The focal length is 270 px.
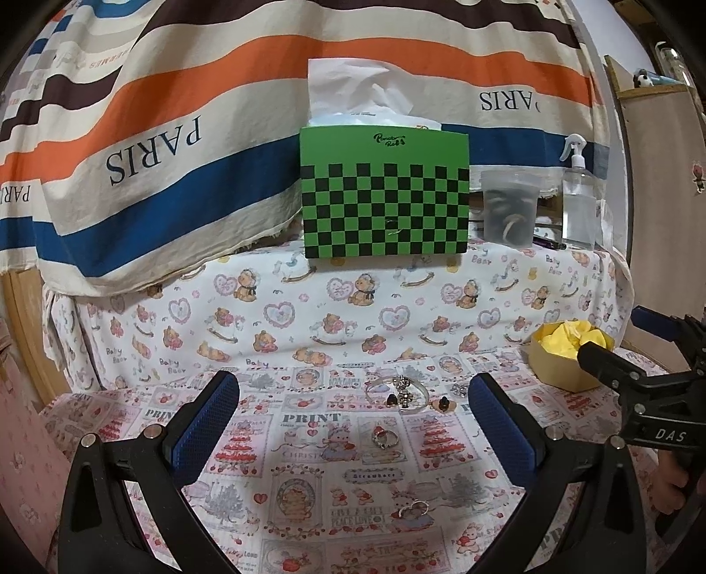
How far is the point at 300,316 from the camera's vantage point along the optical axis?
0.997ft

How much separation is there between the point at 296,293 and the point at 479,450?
0.243 m

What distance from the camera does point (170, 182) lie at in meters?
0.229

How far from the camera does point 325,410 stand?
0.805ft

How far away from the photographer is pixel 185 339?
30.0 centimetres

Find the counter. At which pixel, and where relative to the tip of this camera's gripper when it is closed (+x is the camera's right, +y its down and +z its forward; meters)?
(283, 508), offset (-0.047, 0.114, 0.011)

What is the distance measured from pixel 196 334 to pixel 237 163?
0.212 m

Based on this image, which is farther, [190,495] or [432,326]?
[432,326]

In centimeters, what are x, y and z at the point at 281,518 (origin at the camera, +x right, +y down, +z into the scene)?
(-4.8, 15.2, 13.3)

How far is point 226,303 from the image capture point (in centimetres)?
29.5

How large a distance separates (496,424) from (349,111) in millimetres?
344

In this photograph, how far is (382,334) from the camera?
1.051 feet

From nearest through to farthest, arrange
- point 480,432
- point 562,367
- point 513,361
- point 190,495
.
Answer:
point 190,495, point 480,432, point 562,367, point 513,361

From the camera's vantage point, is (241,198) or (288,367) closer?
(241,198)

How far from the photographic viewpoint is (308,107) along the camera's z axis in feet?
0.901

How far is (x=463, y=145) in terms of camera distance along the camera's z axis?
0.235 metres

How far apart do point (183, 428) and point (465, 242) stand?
291mm

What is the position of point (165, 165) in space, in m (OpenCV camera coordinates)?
(-0.205, -0.143, 0.222)
